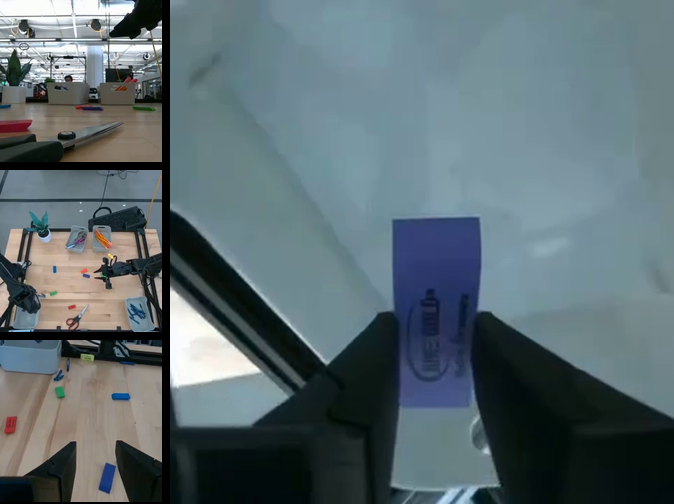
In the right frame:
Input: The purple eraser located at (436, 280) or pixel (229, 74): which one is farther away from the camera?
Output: Pixel (229, 74) is the farther one.
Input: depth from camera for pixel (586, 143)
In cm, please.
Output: Its depth is about 17.3 cm.
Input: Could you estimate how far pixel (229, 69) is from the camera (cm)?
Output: About 16.1 cm from the camera.
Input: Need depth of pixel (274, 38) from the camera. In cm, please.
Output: 15.3 cm, roughly.
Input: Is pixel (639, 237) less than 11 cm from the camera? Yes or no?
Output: no
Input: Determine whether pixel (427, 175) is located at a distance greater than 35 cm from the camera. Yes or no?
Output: no
